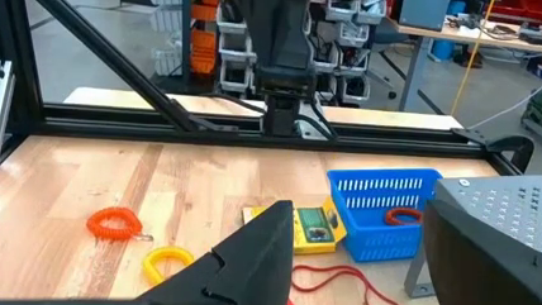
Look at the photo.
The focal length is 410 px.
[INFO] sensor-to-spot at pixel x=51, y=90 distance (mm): 2567
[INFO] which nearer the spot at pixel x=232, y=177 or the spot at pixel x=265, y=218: spot at pixel x=265, y=218
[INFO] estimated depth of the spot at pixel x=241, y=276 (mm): 66
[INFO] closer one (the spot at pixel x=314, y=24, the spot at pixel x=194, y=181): spot at pixel x=194, y=181
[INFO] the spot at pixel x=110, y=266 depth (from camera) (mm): 416
